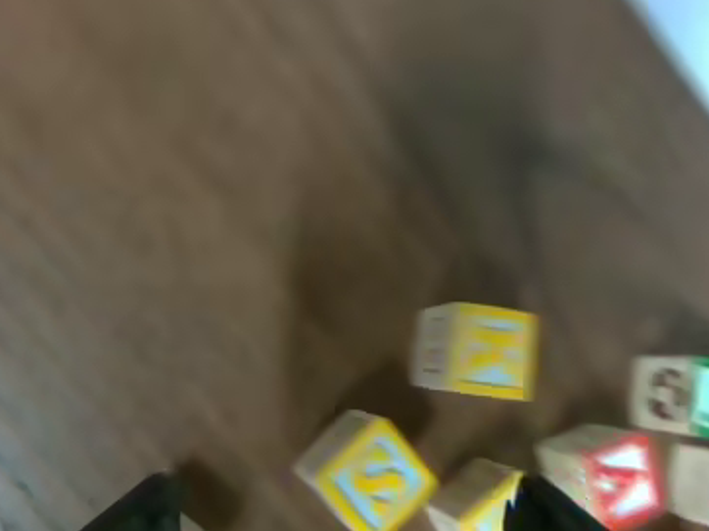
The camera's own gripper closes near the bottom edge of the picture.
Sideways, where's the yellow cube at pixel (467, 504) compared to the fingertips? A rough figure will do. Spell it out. four centimetres right
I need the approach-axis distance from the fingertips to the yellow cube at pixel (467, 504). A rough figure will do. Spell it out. nine centimetres
